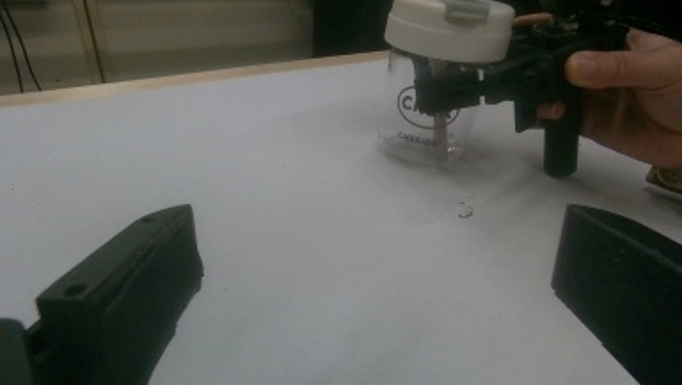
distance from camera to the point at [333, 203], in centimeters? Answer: about 24.8 cm
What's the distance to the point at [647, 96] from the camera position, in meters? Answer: about 0.235 m
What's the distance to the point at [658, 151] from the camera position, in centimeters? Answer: about 25.7 cm
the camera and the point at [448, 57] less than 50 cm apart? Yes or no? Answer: yes
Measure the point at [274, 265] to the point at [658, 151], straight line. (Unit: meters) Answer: about 0.260 m
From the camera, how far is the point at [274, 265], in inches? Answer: about 7.7 in
